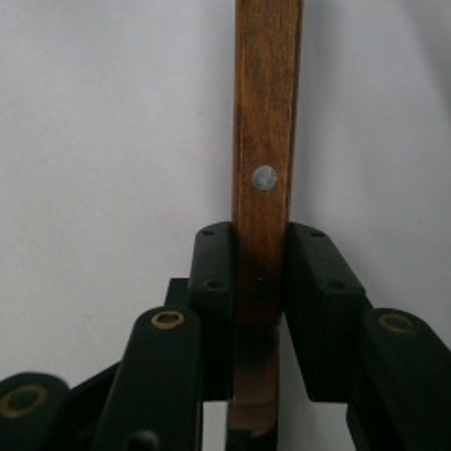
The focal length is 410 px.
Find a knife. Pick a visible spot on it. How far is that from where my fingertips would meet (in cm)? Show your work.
Where the fingertips would meet: at (249, 249), depth ≈ 11.2 cm
Knife: at (264, 141), depth ≈ 8.5 cm
Forward = object depth - fingertip depth = 8.5 - 11.2 = -2.7 cm
Right of the fingertips ≈ 0.1 cm
Down from the fingertips ≈ -2.4 cm
Distance = sqrt(forward^2 + right^2 + down^2) = sqrt((-2.7)^2 + 0.1^2 + (-2.4)^2) = 3.6 cm
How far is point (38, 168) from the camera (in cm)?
12.2
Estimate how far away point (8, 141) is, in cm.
12.3
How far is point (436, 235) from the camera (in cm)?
11.3
